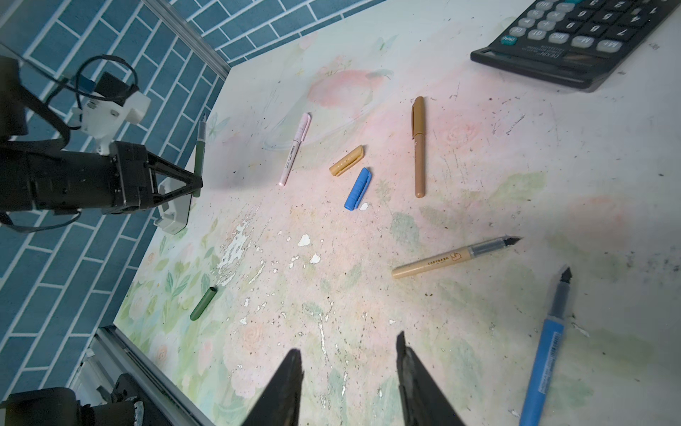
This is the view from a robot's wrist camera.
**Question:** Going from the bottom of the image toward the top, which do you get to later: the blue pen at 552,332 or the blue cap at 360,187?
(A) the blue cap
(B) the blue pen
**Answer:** A

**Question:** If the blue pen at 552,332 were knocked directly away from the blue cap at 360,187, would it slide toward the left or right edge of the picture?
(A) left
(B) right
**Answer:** B

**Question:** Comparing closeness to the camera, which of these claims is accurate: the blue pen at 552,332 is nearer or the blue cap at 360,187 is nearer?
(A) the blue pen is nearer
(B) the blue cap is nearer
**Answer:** A

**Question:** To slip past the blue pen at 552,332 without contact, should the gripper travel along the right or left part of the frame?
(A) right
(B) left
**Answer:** B

